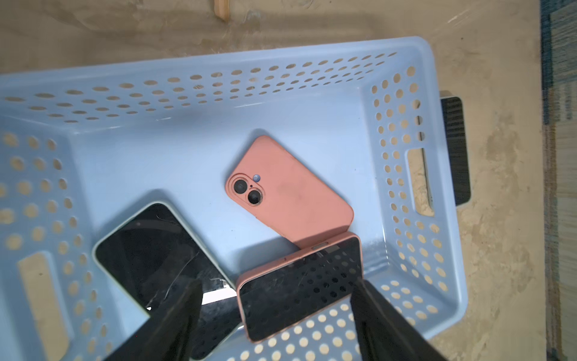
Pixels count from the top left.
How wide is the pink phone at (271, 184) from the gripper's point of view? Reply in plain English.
To grasp the pink phone at (271, 184), the gripper must open about 7.1 cm.
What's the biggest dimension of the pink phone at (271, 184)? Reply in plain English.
The estimated length of the pink phone at (271, 184) is 13.5 cm.
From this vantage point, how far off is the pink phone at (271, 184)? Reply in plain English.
The z-distance from the camera to the pink phone at (271, 184) is 21.1 cm.
